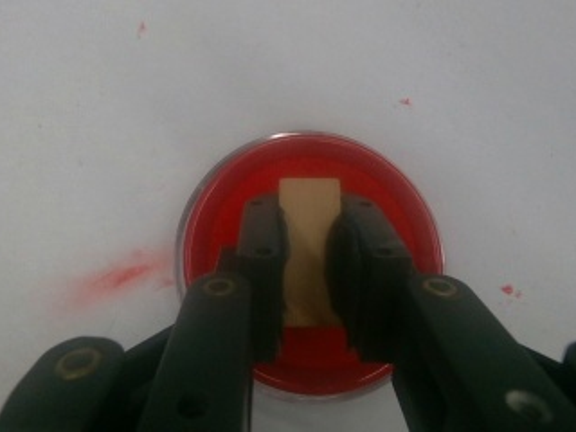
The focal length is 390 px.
Q1. How do pixel (x=288, y=224) and pixel (x=195, y=150) compare, which is closer to the camera?
A1. pixel (x=288, y=224)

Q2. Pixel (x=220, y=323) and pixel (x=330, y=303): how much farther off is the second one? In mm, please. Roughly is fine.
A2. ~29 millimetres

Q3. How far back from the lens is pixel (x=440, y=242)? In mm, please. Roughly is fine.
A3. ~118 millimetres

Q4. Guess how far pixel (x=467, y=260) is from the lens. In mm, please. Roughly is fine.
A4. ~136 millimetres

Q5. depth from camera for pixel (x=65, y=71)
In mm, please. Roughly is fine.
A5. ~133 millimetres

Q6. need distance pixel (x=65, y=71) to pixel (x=195, y=150)
In mm, please. Roughly is fine.
A6. ~54 millimetres

Q7. How much distance lies between pixel (x=288, y=224) and pixel (x=440, y=242), point to point? In mm, please. Roughly is fine.
A7. ~51 millimetres

Q8. Estimate the distance that separates pixel (x=220, y=323) and pixel (x=330, y=303). In mm, please. Roughly is fine.
A8. ~36 millimetres

